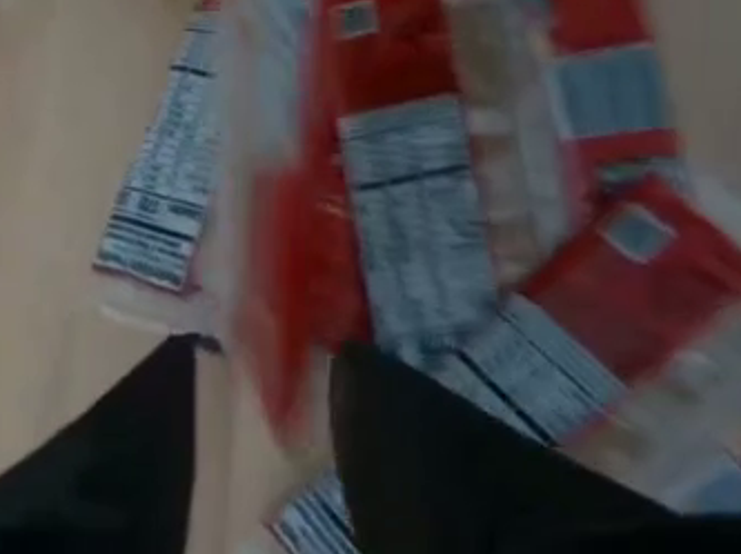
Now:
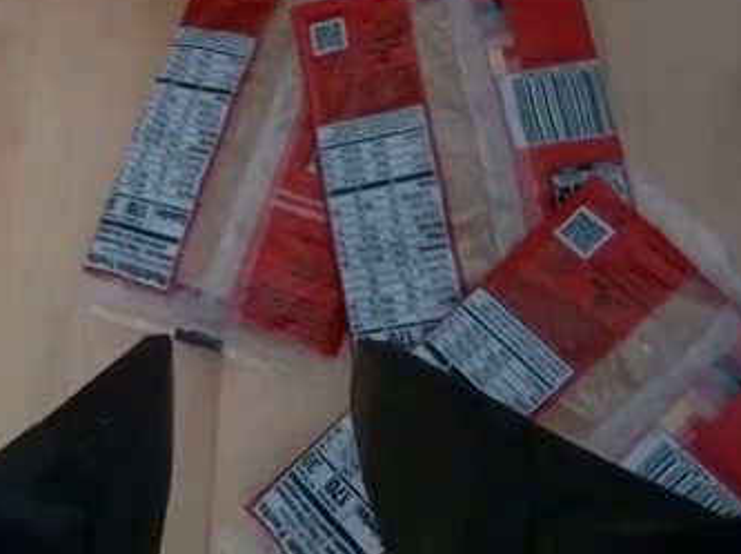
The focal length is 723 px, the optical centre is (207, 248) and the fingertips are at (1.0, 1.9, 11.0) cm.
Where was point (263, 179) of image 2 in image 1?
[282, 172]
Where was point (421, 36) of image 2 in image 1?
[456, 19]
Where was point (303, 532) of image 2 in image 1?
[324, 553]
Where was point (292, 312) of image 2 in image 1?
[313, 315]
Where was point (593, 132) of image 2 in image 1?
[647, 123]
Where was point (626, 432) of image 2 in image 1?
[682, 454]
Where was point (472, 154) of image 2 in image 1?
[512, 147]
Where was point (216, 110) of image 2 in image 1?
[235, 99]
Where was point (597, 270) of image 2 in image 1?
[653, 276]
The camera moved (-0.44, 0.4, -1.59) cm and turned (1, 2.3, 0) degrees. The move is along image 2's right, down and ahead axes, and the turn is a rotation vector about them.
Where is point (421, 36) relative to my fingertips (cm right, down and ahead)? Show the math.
In image 1: (456, 19)
Lens distortion: small
Corrected for the turn = (456, 19) rotated by (-1, -2.3, 0) degrees = (423, 36)
Parallax in x = 423 - 421 = 2 px, too small to triangulate
Estimated depth ≈ 26.2 cm
Right of the camera = (x - centre x) · depth / focal length = (421 - 207) · 26.2 / 723 = 7.8 cm
Down from the camera = (y - centre y) · depth / focal length = (36 - 248) · 26.2 / 723 = -7.7 cm
From the fingertips = (right, down, depth) - fingertips = (7.8, -7.7, 26.2) - (1.0, 1.9, 11.0) = (6.8, -9.6, 15.2) cm
Between the fingers? no
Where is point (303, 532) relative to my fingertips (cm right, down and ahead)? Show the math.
In image 1: (324, 553)
Lens distortion: small
Corrected for the turn = (324, 553) rotated by (-1, -2.3, 0) degrees = (295, 566)
Parallax in y = 566 - 532 = 34 px
Pixels from centre = 566 - 248 = 318 px
Depth = (focal length · move down - pixels from centre · move ahead) / parallax = (723 · 0.4 - 318 · (-1.59)) / 34 = (289.2 - (-505.62)) / 34 = 794.82 / 34 = 23.4 cm
Right of the camera = (x - centre x) · depth / focal length = (303 - 207) · 23.4 / 723 = 3.1 cm
Down from the camera = (y - centre y) · depth / focal length = (532 - 248) · 23.4 / 723 = 9.2 cm
From the fingertips = (right, down, depth) - fingertips = (3.1, 9.2, 23.4) - (1.0, 1.9, 11.0) = (2.1, 7.3, 12.4) cm
Between the fingers? no
